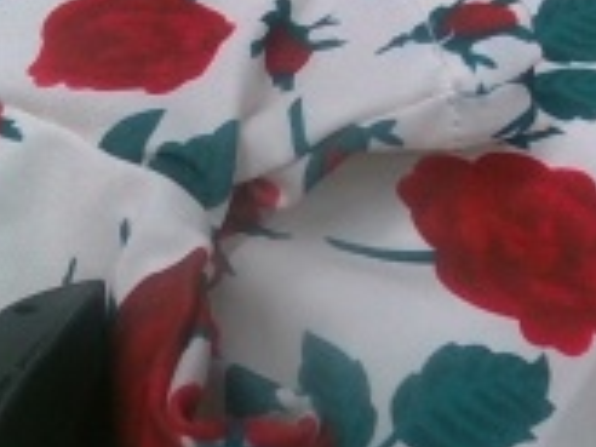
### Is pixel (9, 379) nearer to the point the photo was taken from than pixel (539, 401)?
Yes

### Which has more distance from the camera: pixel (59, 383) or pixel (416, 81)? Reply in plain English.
Pixel (416, 81) is the more distant one.

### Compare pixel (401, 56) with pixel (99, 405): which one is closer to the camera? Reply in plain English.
Pixel (99, 405) sits closer.

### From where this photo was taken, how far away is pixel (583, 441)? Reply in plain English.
The camera is 96mm from pixel (583, 441).

